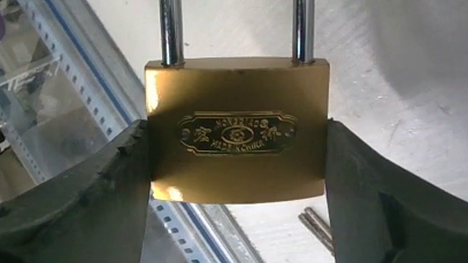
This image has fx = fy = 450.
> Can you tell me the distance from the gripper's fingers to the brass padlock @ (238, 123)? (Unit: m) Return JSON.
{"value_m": 0.014}
